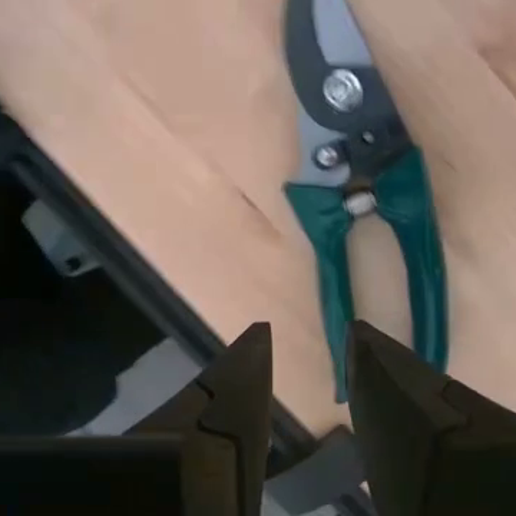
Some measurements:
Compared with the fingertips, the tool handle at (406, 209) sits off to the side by 3.9 cm right.
